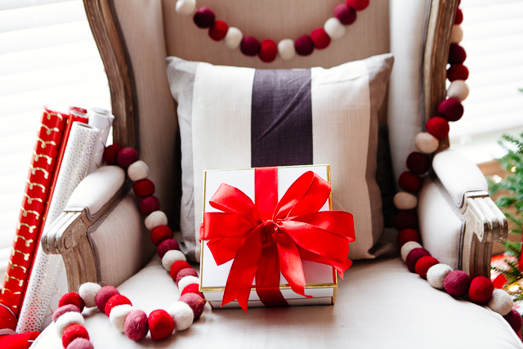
> Which of these is closer to the viewer: the red ribbon bow seen at (275, 234) or the roll of wrapping paper seen at (57, 204)?
the red ribbon bow
> Of the pink felt ball seen at (136, 325) and the striped pillow seen at (283, 131), which has the smaller depth?
the pink felt ball
> How far from the camera would you say the spot at pixel (411, 141) is?
roughly 1.106 metres
> how far between the striped pillow seen at (283, 131) and the red ribbon bow seen at (275, 234)
roughly 0.234 metres
> distance camera the spot at pixel (368, 98)
roughly 0.992 metres
> Quick one: depth of the spot at pixel (33, 29)?
roughly 1.196 metres
> Please report the distance between the lens and the spot at pixel (239, 15).
roughly 1.173 metres
